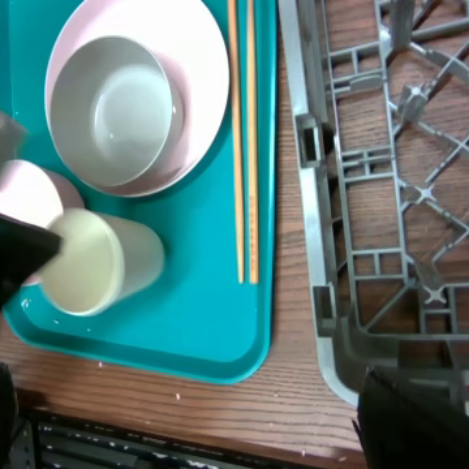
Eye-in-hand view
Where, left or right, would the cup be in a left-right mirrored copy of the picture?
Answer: right
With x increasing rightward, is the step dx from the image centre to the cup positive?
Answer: no
